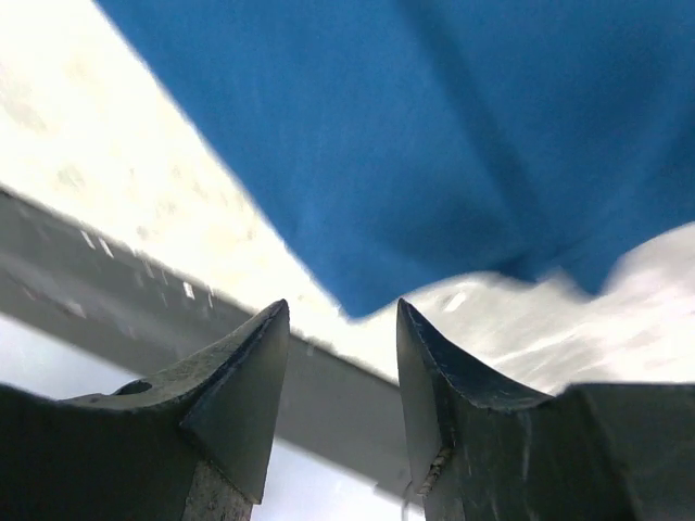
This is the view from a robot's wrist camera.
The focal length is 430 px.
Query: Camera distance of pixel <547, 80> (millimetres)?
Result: about 135 mm
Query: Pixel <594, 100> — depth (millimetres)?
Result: about 135 mm
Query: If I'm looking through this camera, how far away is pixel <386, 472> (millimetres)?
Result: about 324 mm
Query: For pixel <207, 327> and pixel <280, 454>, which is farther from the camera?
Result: pixel <280, 454>
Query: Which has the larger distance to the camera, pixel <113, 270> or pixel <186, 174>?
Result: pixel <113, 270>
